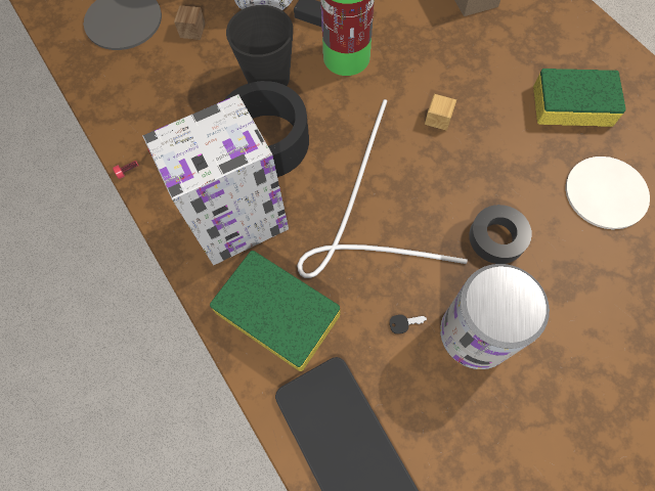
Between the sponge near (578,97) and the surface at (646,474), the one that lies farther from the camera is the sponge near (578,97).
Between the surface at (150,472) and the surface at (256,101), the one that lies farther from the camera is the surface at (150,472).
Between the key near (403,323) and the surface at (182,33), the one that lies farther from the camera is the surface at (182,33).
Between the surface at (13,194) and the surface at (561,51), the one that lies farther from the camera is the surface at (13,194).
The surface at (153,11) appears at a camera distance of seventy-three centimetres.
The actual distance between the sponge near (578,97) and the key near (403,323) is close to thirty-three centimetres.
